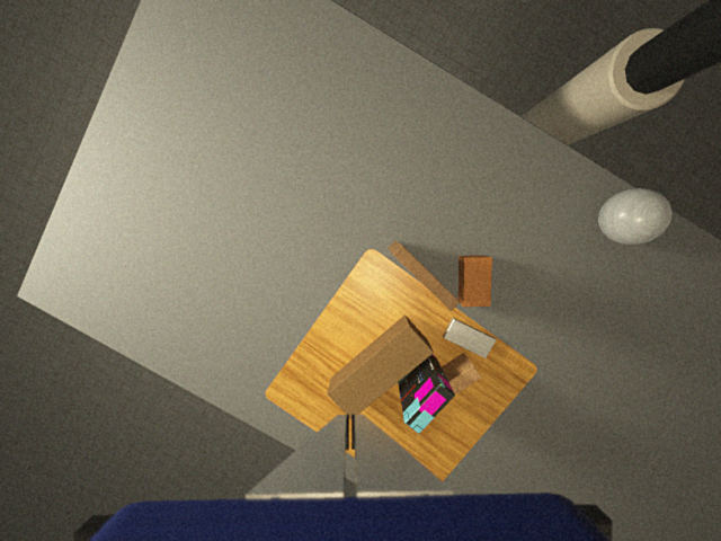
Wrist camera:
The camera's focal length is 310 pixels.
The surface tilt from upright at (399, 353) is 90 degrees.
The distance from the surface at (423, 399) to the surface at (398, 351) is 2.6 inches.
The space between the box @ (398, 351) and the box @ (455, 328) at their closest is 0.8 inches.
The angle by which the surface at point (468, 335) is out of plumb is 89 degrees.
